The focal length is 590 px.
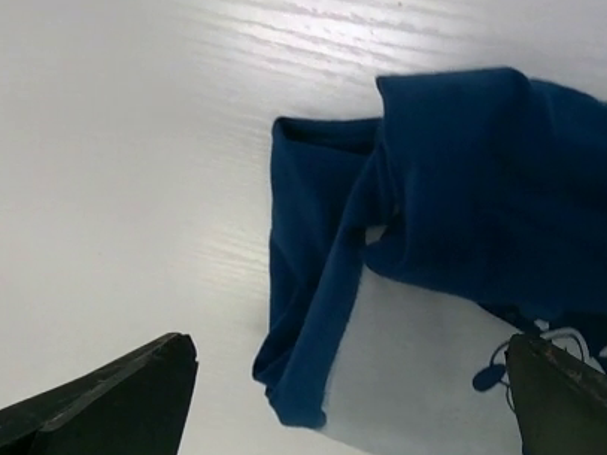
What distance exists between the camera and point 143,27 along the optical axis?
268mm

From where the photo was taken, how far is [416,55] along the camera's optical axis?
0.239 m

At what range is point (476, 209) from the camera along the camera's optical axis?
0.647 ft

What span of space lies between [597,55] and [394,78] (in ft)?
0.260

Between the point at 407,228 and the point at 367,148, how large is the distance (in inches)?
2.06

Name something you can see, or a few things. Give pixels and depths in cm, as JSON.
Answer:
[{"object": "navy t-shirt", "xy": [591, 214], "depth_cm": 19.3}]

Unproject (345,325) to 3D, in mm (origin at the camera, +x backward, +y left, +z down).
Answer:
(-220, -16, 38)

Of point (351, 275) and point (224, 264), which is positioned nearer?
point (351, 275)

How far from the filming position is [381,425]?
0.763ft

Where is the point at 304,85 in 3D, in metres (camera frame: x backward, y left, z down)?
(-0.254, -0.001, -0.059)

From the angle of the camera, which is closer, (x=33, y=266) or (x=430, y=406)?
(x=430, y=406)

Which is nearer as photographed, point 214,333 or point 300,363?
point 300,363

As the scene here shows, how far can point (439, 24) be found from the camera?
0.234 metres

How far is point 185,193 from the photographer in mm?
281

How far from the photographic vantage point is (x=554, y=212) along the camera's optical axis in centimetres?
19.6

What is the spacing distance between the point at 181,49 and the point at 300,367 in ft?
0.477

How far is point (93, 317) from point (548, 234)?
0.228 meters

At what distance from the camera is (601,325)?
0.676 feet
